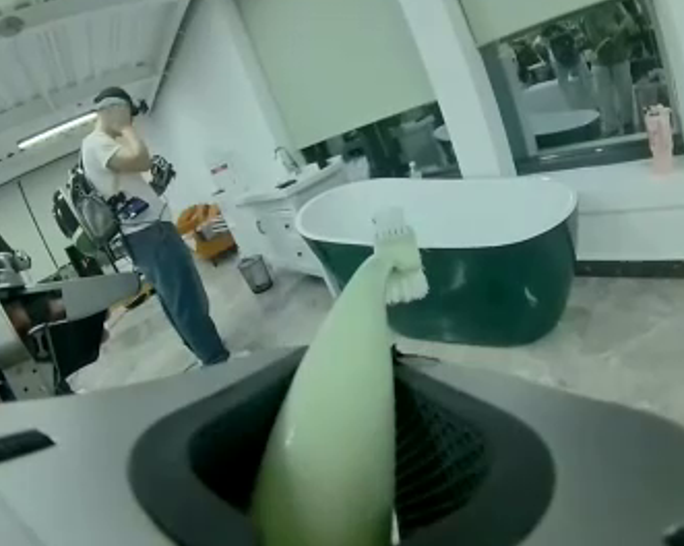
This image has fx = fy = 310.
### How far back from the lens is point 401,348? In m, please. Return JSON.
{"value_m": 1.44}

### How far away does point 151,100 sit from the point where this was shot? In m, please. Return JSON.
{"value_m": 4.17}

### Quick one: depth of point 536,79? In m, please. Return JSON.
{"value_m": 1.18}

### Tell me the distance from the viewpoint to point 137,25. In m, please. Return JSON.
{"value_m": 2.27}

### Depth-wise, which is further back, point 606,85 or point 232,63? Return JSON.
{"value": "point 232,63"}

